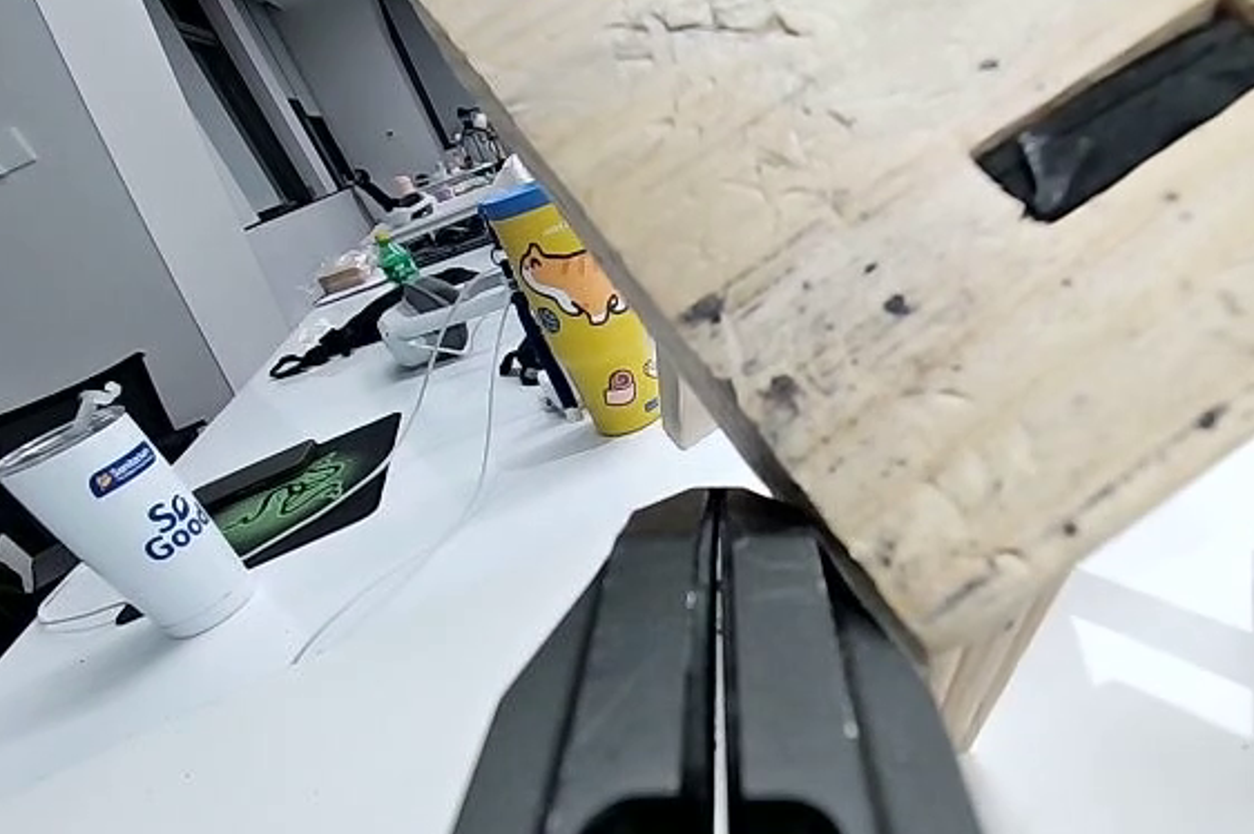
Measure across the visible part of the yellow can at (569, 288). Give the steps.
Real span ≈ 20.5 cm
Edges: (518, 191), (644, 427)
Span in pixels = √((644 - 518)² + (427 - 191)²) = 268 px
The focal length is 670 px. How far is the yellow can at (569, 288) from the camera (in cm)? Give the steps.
Depth = focal length × real span / span in pixels = 670 × 20.5 / 268 = 51.2 cm
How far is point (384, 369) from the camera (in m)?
1.028
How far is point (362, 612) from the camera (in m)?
0.465
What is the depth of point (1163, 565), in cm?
28.9
